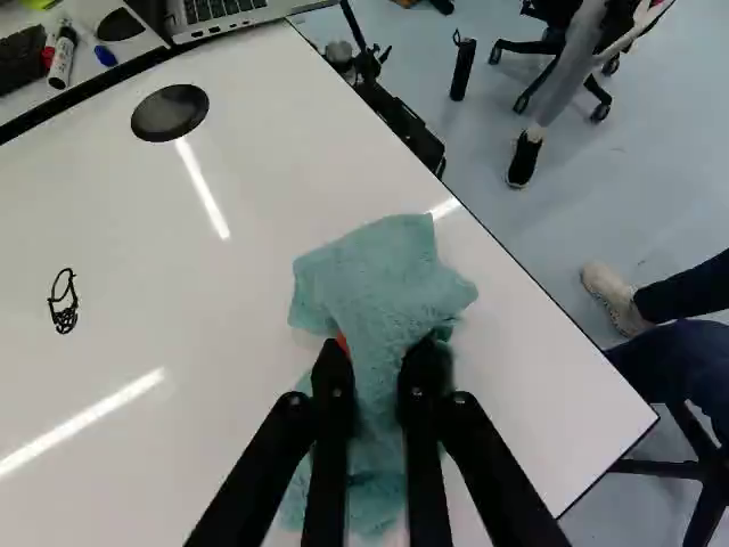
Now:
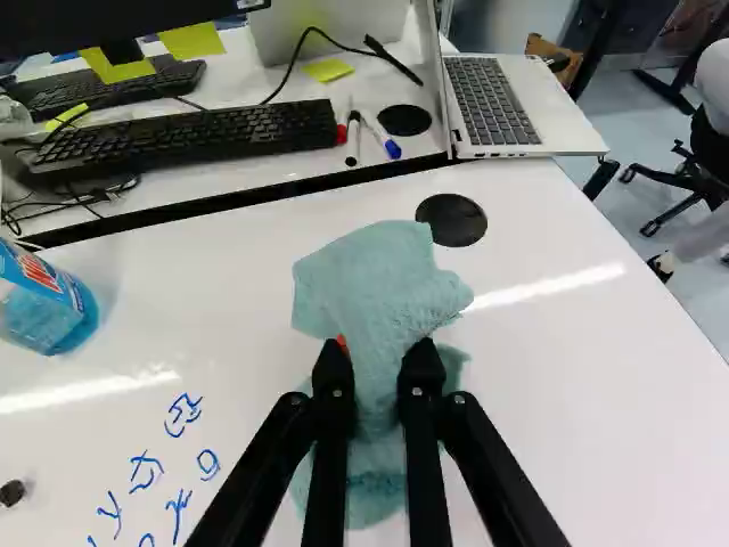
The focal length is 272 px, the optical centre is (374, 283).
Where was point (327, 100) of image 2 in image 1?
[37, 27]
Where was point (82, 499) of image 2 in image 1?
out of view
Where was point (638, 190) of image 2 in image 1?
[511, 69]
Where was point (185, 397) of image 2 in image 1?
out of view
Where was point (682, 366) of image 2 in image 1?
[390, 190]
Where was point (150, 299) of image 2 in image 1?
out of view
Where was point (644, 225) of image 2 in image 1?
[515, 102]
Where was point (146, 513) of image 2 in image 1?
out of view
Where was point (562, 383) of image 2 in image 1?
[268, 240]
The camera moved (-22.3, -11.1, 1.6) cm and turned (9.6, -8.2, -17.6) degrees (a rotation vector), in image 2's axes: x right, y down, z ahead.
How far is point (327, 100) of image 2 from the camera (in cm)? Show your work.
Match in image 1: (37, 27)
Lens distortion: too large to triangulate
Estimated depth ~ 44.7 cm
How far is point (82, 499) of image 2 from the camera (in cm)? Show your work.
Match in image 1: out of view, so can't triangulate
Estimated depth ~ 20.6 cm
